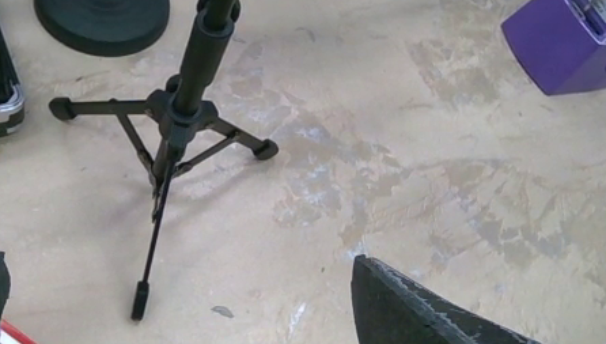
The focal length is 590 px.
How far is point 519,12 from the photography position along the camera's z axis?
0.617 metres

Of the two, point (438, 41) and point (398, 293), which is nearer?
point (398, 293)

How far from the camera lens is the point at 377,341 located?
0.429 feet

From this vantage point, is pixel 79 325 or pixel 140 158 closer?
pixel 79 325

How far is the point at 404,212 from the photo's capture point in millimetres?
469

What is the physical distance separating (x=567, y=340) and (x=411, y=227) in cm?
13.9

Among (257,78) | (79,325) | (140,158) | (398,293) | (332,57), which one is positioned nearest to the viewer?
(398,293)

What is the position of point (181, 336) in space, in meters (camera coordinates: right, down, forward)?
(-0.076, 0.102, 0.356)

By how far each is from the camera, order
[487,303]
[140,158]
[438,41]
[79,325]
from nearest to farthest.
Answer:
1. [79,325]
2. [140,158]
3. [487,303]
4. [438,41]

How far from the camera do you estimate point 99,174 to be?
0.388 m

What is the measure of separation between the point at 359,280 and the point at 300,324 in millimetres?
257

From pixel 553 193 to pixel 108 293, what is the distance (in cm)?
38.8

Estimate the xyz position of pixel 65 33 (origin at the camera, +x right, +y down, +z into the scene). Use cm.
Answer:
(-18.1, -10.6, 42.4)

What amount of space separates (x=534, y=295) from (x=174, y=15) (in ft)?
1.190

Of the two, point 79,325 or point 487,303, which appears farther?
point 487,303

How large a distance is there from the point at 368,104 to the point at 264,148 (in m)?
0.125

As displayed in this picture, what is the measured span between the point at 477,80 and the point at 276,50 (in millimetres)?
201

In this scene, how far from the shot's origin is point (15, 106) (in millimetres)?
350

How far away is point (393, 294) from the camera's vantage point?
0.397ft

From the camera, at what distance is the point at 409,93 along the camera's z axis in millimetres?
540

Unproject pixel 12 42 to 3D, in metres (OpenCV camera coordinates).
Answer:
(-0.220, -0.098, 0.414)

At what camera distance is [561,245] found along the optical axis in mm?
512

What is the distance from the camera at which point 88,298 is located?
34.5 cm
